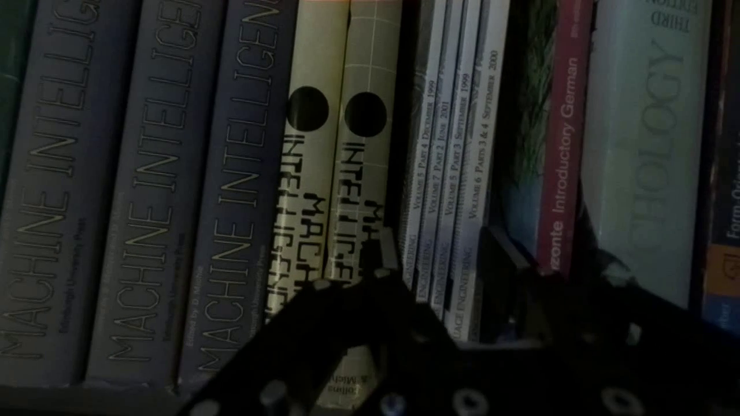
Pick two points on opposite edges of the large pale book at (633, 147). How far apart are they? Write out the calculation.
Real size ≈ 4.8 cm
Edge pixels: (583, 144), (699, 153)
Size in pixels = √((699 - 583)² + (153 - 144)²) = 116 px
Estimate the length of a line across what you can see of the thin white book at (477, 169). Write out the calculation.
Real size ≈ 1.2 cm
Edge pixels: (462, 168), (491, 170)
Size in pixels = √((491 - 462)² + (170 - 168)²) = 29 px
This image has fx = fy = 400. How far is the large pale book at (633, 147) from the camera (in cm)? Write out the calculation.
Depth = focal length × real size / size in pixels = 400 × 4.8 / 116 = 16.6 cm
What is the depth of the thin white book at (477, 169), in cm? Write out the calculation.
Depth = focal length × real size / size in pixels = 400 × 1.2 / 29 = 16.6 cm
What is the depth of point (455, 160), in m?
0.179
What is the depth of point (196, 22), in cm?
19.7
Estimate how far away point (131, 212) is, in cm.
19.3
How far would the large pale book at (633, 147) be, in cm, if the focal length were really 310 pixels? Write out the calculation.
Depth = focal length × real size / size in pixels = 310 × 4.8 / 116 = 12.8 cm
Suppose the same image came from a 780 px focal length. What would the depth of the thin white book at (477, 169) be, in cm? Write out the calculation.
Depth = focal length × real size / size in pixels = 780 × 1.2 / 29 = 32.3 cm
